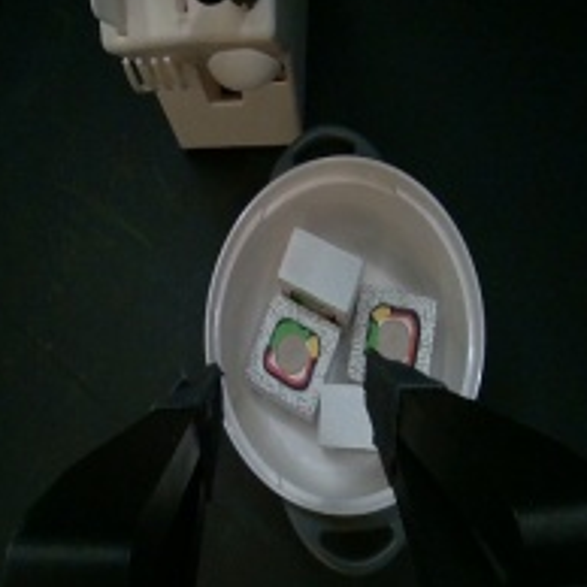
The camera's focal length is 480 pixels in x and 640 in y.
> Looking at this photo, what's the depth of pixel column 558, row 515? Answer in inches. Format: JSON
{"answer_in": 2.8}
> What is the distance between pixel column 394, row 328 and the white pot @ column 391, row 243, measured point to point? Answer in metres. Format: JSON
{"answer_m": 0.037}
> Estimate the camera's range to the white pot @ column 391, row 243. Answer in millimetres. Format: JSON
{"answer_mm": 265}
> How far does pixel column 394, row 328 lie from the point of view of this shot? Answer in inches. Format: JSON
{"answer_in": 9.8}
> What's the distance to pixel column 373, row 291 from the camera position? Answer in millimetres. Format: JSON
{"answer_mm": 259}
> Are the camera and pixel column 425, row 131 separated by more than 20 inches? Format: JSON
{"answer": false}
